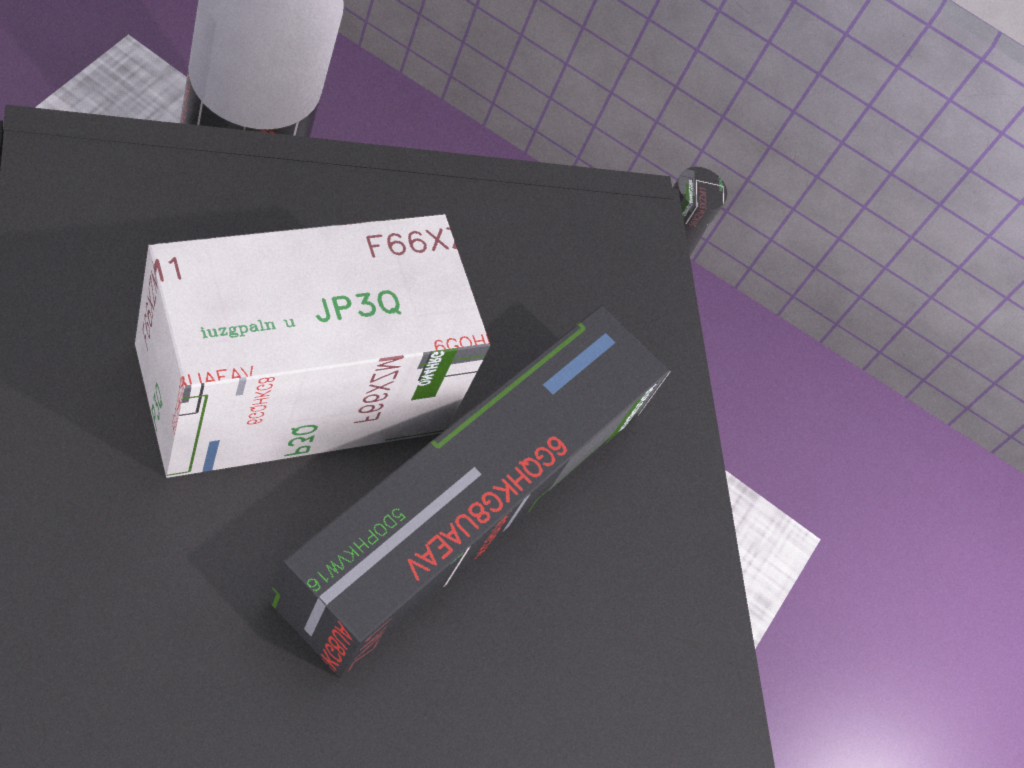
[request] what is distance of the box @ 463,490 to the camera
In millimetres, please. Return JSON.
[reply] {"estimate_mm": 608}
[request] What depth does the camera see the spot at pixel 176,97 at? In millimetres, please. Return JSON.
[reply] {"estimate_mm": 1181}
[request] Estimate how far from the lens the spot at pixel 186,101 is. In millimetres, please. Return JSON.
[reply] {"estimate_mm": 1016}
